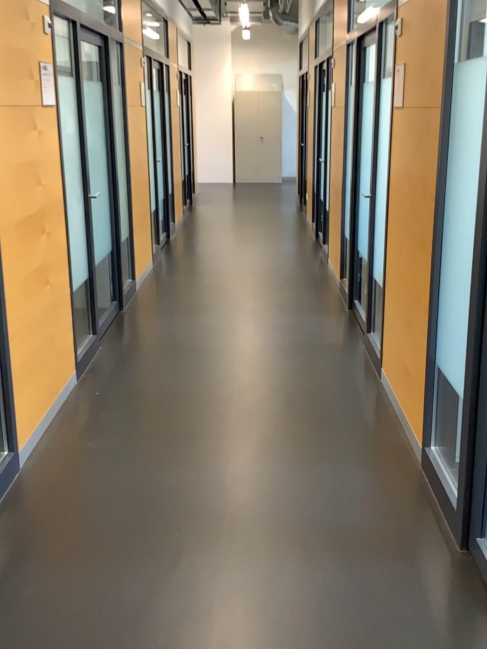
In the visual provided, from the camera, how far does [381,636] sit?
225 centimetres

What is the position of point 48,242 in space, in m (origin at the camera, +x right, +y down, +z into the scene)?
(-0.96, -0.41, 3.64)

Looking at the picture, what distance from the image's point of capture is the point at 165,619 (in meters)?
2.34

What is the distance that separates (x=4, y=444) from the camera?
3066 millimetres

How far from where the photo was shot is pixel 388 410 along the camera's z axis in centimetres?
384

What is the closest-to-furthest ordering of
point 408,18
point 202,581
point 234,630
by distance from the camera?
point 234,630 < point 202,581 < point 408,18

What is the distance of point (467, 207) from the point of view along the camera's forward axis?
8.70ft

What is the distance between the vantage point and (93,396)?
409 cm

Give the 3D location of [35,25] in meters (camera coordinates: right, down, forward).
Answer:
(-0.97, -1.39, 3.38)

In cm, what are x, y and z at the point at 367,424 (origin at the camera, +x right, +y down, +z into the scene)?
(63, 50, 369)

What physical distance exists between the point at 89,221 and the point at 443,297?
101 inches

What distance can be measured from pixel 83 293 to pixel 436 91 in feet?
8.37

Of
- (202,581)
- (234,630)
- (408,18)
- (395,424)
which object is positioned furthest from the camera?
(395,424)

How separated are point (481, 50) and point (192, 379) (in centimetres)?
250

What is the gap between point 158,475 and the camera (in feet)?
10.6

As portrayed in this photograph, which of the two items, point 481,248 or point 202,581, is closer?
point 481,248

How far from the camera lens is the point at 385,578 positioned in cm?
252

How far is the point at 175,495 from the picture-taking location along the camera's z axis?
3060mm

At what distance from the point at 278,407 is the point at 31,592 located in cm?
172

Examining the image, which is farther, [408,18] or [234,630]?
[408,18]

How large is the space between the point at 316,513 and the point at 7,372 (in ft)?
4.52

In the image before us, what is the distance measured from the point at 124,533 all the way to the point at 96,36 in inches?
136
